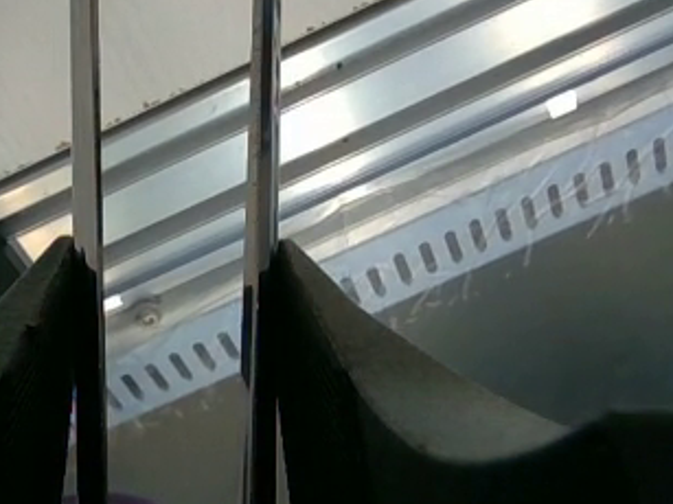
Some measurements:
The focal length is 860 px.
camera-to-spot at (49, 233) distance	0.302 m.
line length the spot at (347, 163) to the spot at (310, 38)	0.054 m.
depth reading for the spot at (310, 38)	0.284 m.
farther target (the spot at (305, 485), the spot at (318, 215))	The spot at (318, 215).
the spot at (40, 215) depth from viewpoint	0.296 m.
